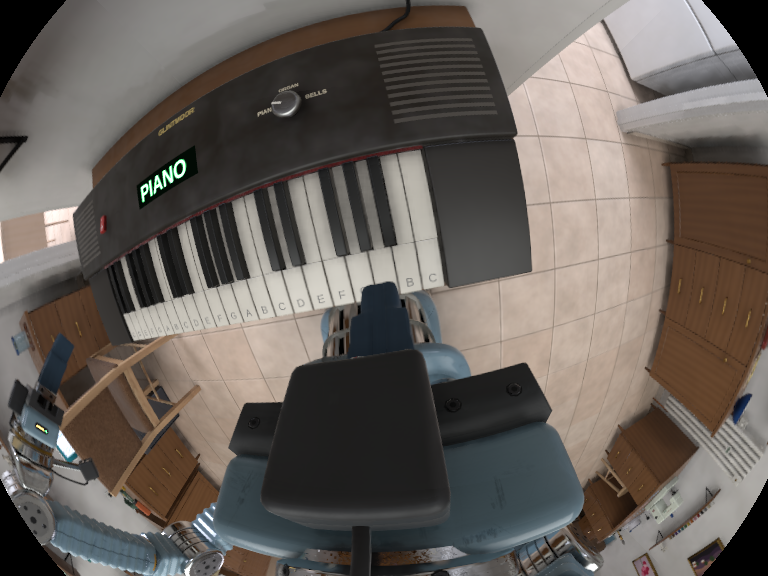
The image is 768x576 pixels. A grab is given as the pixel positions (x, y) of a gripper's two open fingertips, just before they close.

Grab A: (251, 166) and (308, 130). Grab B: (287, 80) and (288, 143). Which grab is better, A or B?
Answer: B

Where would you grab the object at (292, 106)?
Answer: [[272, 127], [311, 91]]

